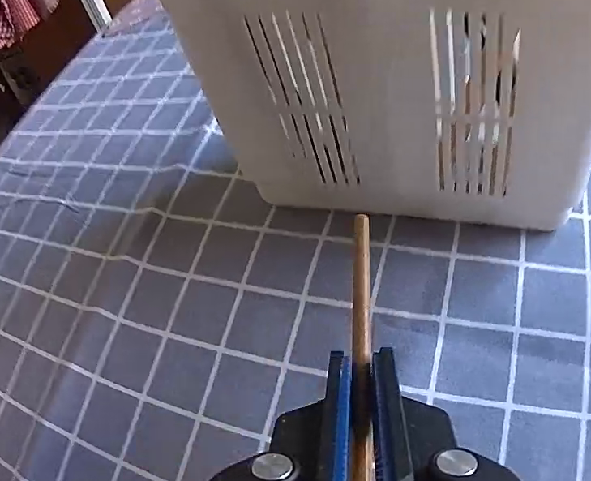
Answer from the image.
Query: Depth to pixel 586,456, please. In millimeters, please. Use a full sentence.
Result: From the lens, pixel 586,456 is about 126 millimeters away.
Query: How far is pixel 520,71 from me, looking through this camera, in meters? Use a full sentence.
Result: Along the camera's viewing axis, pixel 520,71 is 0.119 meters out.
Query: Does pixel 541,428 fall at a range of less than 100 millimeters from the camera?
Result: No.
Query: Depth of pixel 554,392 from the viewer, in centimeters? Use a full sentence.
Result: Relative to the camera, pixel 554,392 sits at a depth of 14.0 centimeters.
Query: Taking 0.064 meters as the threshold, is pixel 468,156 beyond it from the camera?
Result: Yes.
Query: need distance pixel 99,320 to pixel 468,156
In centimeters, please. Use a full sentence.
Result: The Euclidean distance from pixel 99,320 to pixel 468,156 measures 16.3 centimeters.
